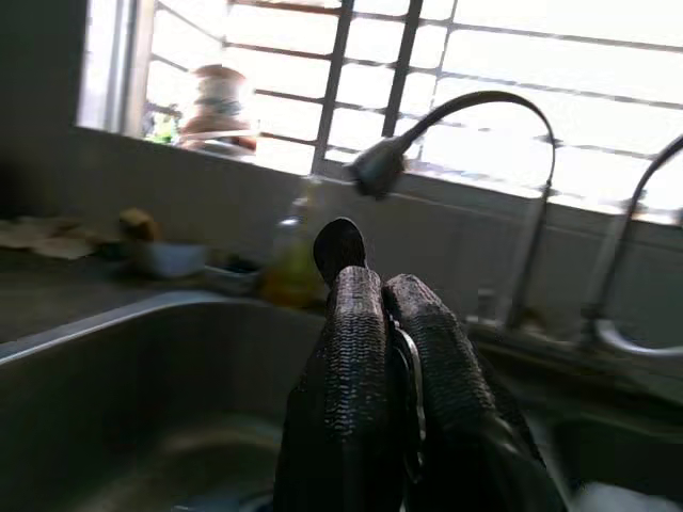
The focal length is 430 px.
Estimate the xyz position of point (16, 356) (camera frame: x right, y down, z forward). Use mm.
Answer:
(-263, 84, 352)

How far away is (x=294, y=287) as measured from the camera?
594mm

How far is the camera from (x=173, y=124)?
34.36 inches

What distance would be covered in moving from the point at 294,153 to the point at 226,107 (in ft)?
0.520

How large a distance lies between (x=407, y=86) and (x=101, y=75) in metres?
0.562

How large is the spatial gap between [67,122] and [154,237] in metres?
0.364

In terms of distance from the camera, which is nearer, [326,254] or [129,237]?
[326,254]

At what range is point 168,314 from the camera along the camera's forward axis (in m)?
0.517

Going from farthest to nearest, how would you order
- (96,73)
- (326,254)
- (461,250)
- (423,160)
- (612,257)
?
(96,73), (423,160), (461,250), (612,257), (326,254)

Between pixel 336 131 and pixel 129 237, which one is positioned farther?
pixel 336 131

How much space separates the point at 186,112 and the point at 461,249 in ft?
1.912

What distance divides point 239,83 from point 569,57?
0.535 meters

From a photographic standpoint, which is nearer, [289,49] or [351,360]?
[351,360]

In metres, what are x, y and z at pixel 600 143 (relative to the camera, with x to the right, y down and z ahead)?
(0.370, -0.156, 0.626)

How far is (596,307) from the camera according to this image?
0.458 meters

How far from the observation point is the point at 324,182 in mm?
646

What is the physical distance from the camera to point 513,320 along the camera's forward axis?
485 mm

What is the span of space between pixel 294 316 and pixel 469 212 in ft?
0.897

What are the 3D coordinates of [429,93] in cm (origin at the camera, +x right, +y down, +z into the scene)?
(13.3, -24.2, 66.4)

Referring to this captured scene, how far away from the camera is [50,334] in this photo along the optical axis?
1.308ft

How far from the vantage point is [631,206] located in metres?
0.444

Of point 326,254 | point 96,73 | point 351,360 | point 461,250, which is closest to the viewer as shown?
point 351,360

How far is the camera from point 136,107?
853 millimetres
